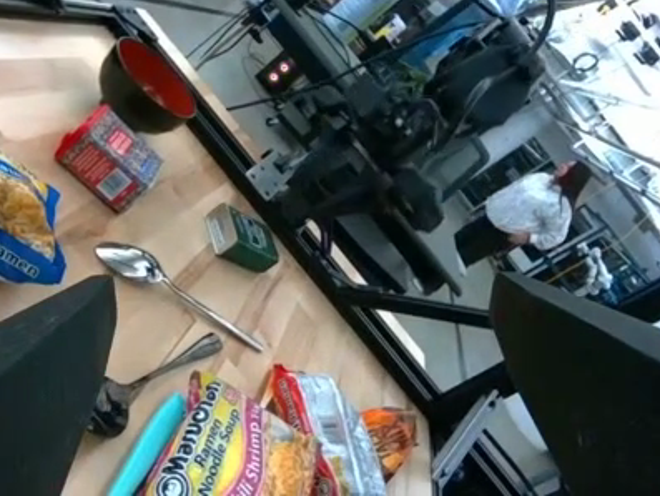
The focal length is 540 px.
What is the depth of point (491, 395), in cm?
73.6
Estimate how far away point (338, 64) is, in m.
1.247
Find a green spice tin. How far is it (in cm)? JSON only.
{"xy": [240, 235], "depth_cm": 59.9}
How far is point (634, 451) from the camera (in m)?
0.072
